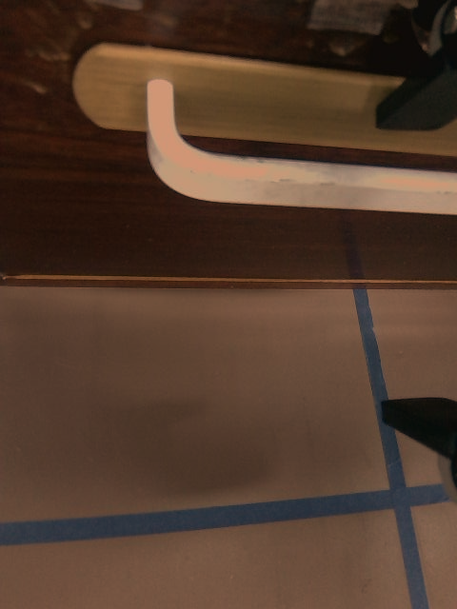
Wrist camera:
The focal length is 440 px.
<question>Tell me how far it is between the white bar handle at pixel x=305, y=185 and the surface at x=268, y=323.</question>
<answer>16 cm</answer>
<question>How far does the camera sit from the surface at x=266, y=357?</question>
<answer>27 cm</answer>
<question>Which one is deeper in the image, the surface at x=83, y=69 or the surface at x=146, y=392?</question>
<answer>The surface at x=146, y=392</answer>
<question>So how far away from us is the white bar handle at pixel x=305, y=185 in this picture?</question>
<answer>12 cm</answer>
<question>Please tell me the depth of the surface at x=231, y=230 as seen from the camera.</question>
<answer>22 cm</answer>
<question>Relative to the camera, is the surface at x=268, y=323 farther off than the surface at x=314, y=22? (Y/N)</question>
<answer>Y</answer>
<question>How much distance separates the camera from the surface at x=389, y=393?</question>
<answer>27 cm</answer>
